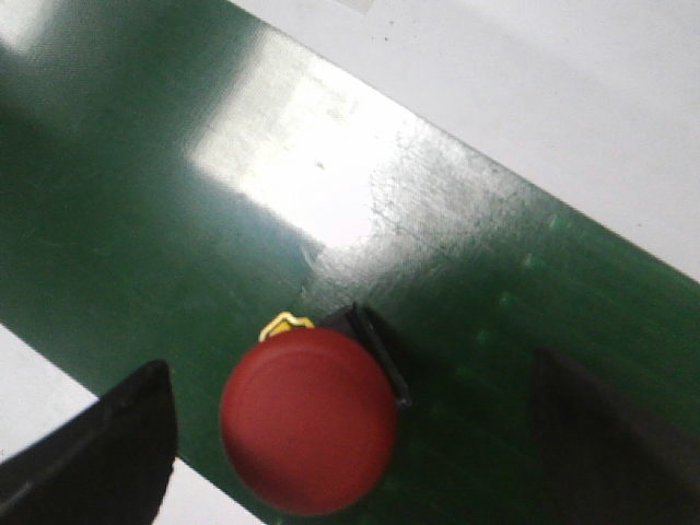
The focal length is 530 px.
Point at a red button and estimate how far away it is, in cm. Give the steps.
Location: (310, 407)
Edge pixels: (268, 339), (350, 503)
Apparent span = sqrt((350 - 268)^2 + (503 - 339)^2) = 183 px
Physical span ≈ 3.5 cm
Depth = focal length * physical span / apparent span = 530 * 3.5 / 183 = 10.1 cm
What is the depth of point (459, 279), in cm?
16.9
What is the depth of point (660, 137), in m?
0.232
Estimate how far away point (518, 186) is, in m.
0.166
